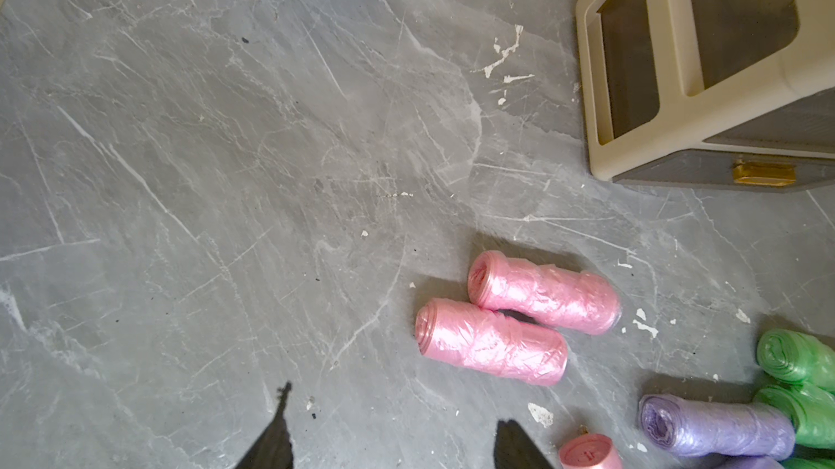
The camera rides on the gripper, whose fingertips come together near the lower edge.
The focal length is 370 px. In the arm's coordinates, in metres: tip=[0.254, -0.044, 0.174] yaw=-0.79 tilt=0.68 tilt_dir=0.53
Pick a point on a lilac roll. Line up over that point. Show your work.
Lilac roll: pixel (693, 428)
Spot straight below the gripper: (342, 358)
Offset right in the picture ≈ 0.240 m
Offset up in the picture ≈ -0.048 m
Picture right, in the arm's axes = (cos(yaw), sin(yaw)) = (cos(-0.79), sin(-0.79)) = (0.704, -0.710)
Picture up, in the arm's axes = (-sin(yaw), cos(yaw)) = (0.710, 0.704)
Move = offset right · picture right + offset up · picture up = 0.240 · (0.704, -0.710) + (-0.048) · (0.710, 0.704) = (0.135, -0.204) m
Goal = tip + move = (0.254, -0.044) + (0.135, -0.204) = (0.389, -0.248) m
Length of the move = √(0.135² + (-0.204)²) = 0.245 m
Already lined up (within 0.02 m)? 0.245 ≥ 0.02, so no
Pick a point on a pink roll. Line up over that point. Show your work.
Pink roll: pixel (568, 299)
Spot straight below the gripper: (342, 358)
Offset right in the picture ≈ 0.152 m
Offset up in the picture ≈ 0.035 m
Picture right, in the arm's axes = (cos(yaw), sin(yaw)) = (cos(-0.79), sin(-0.79)) = (0.704, -0.710)
Picture up, in the arm's axes = (-sin(yaw), cos(yaw)) = (0.710, 0.704)
Move = offset right · picture right + offset up · picture up = 0.152 · (0.704, -0.710) + 0.035 · (0.710, 0.704) = (0.132, -0.083) m
Goal = tip + move = (0.254, -0.044) + (0.132, -0.083) = (0.386, -0.127) m
Length of the move = √(0.132² + (-0.083)²) = 0.156 m
Already lined up (within 0.02 m)? 0.156 ≥ 0.02, so no
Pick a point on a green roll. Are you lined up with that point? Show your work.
Green roll: pixel (797, 357)
Spot straight below the gripper: (342, 358)
Offset right in the picture ≈ 0.349 m
Offset up in the picture ≈ -0.007 m
Picture right, in the arm's axes = (cos(yaw), sin(yaw)) = (cos(-0.79), sin(-0.79)) = (0.704, -0.710)
Picture up, in the arm's axes = (-sin(yaw), cos(yaw)) = (0.710, 0.704)
Move = offset right · picture right + offset up · picture up = 0.349 · (0.704, -0.710) + (-0.007) · (0.710, 0.704) = (0.241, -0.253) m
Goal = tip + move = (0.254, -0.044) + (0.241, -0.253) = (0.495, -0.297) m
Length of the move = √(0.241² + (-0.253)²) = 0.349 m
Lined up (within 0.02 m)? 0.349 ≥ 0.02, so no
